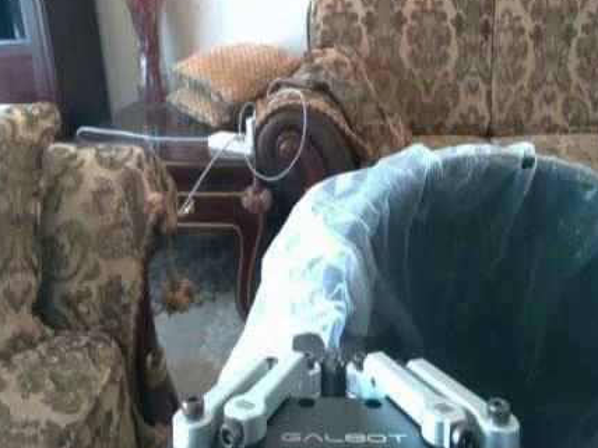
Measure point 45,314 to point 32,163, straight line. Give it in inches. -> 9.6 in
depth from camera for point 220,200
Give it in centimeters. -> 161.1 cm
